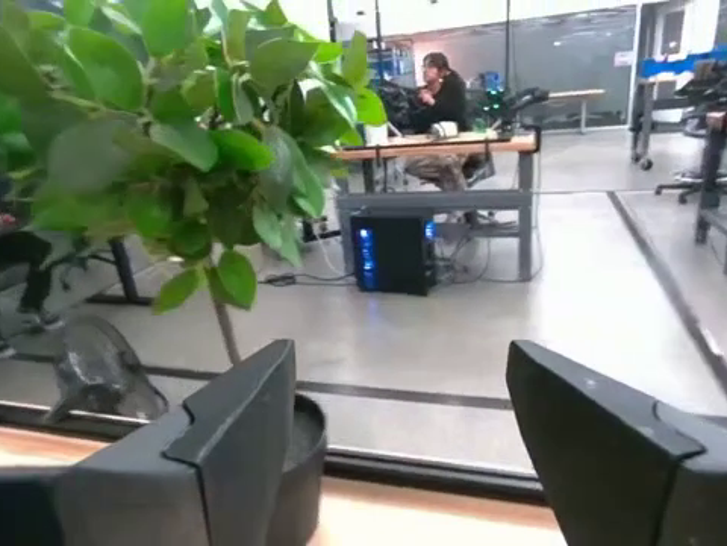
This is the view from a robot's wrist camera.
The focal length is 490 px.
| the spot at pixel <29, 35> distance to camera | 0.20 m |
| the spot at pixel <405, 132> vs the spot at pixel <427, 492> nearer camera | the spot at pixel <427, 492> |
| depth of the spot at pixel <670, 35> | 4.65 m |
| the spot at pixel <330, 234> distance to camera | 3.97 m |
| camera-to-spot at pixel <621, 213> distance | 4.14 m |
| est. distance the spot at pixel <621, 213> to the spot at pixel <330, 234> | 2.47 m |
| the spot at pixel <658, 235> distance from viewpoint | 3.58 m |
